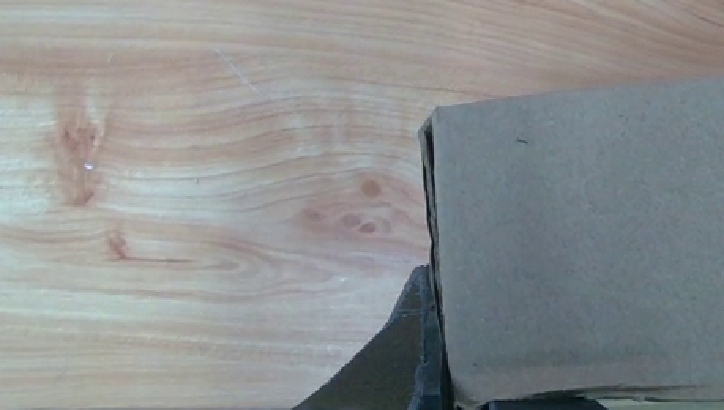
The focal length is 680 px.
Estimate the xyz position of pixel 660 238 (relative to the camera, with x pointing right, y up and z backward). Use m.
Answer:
(0.042, -0.005, -0.091)

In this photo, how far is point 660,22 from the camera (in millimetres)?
182

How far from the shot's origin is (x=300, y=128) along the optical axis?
20.5 centimetres

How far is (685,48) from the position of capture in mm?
180

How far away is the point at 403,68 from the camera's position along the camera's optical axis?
0.20 m

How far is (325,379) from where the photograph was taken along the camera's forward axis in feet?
0.64

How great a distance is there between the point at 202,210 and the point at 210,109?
3.0 cm

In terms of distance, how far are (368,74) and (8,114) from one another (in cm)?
11.4

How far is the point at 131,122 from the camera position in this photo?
218mm

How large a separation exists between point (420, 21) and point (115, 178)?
10.3cm

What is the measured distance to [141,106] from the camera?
0.713ft

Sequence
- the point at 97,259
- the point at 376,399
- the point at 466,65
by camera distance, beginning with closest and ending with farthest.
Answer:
1. the point at 376,399
2. the point at 466,65
3. the point at 97,259

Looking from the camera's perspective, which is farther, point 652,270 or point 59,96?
point 59,96

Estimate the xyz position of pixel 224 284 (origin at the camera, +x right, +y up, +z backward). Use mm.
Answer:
(-39, -23, -206)

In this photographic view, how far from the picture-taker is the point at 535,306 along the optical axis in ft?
0.30

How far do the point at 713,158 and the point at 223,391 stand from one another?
6.10 inches

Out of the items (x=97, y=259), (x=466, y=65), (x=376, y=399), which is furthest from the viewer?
(x=97, y=259)

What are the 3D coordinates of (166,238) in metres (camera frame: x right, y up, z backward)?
(-0.057, -0.010, -0.211)

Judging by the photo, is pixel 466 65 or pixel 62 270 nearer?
pixel 466 65

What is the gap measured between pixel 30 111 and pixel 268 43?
3.07 inches

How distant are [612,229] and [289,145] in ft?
0.42

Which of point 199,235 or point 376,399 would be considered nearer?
point 376,399

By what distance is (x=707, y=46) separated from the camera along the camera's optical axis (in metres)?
0.18
